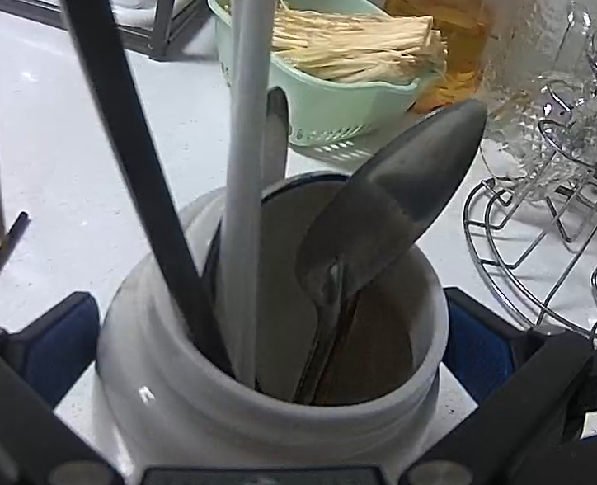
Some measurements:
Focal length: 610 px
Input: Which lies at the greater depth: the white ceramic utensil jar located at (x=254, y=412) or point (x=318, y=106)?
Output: point (x=318, y=106)
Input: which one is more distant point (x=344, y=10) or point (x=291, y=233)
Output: point (x=344, y=10)
